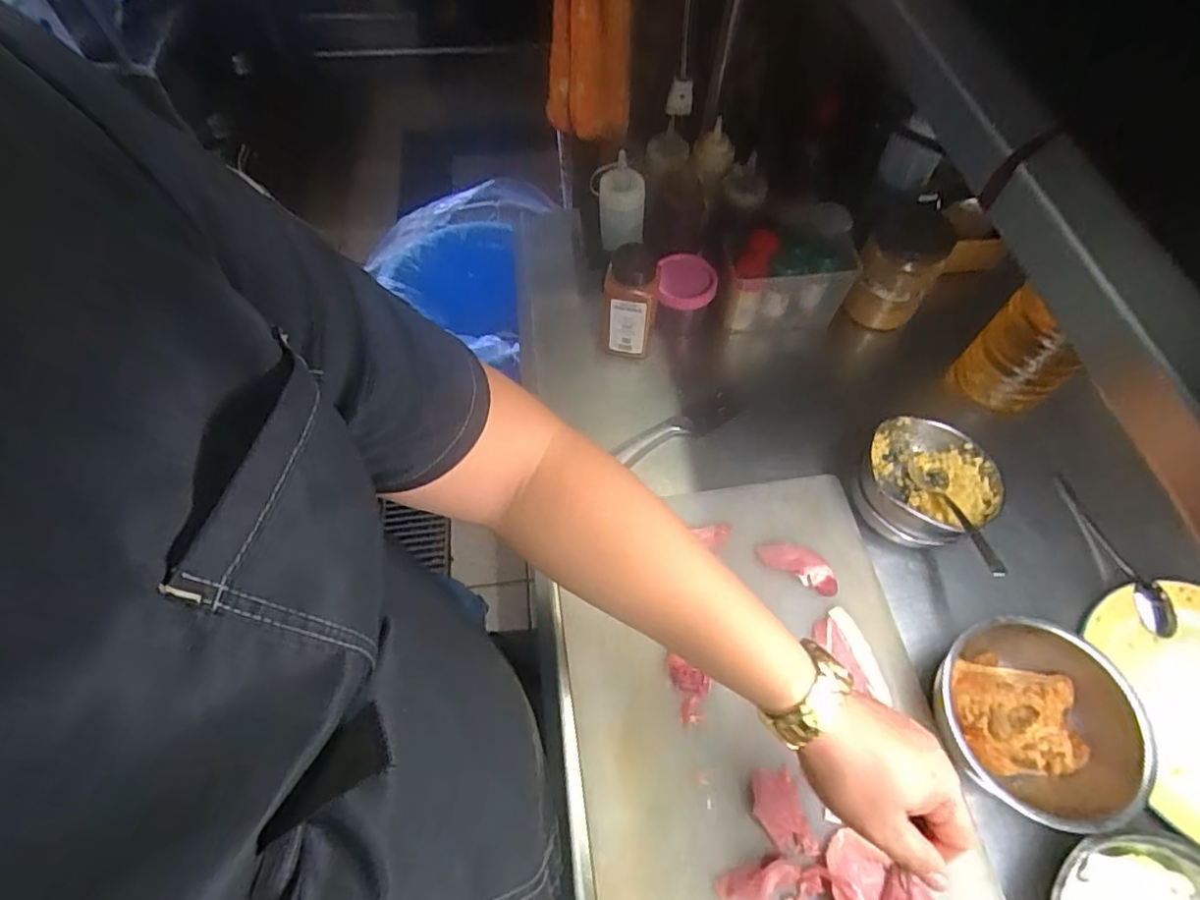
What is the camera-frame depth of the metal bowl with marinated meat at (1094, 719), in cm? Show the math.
Opposite edges: (938, 725), (1150, 725)
Real size across the line of sight ≈ 20.0 cm
Size in pixels = 1150 − 938 = 212 px
Focal length ≈ 580 px
Depth = focal length × real size ÷ size in pixels = 580 × 20.0 ÷ 212 = 54.7 cm
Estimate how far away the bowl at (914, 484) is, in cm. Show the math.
Opposite edges: (857, 481), (1003, 481)
Real size across the line of sight ≈ 16.8 cm
Size in pixels = 1003 − 857 = 146 px
Depth = focal length × real size ÷ size in pixels = 580 × 16.8 ÷ 146 = 66.7 cm
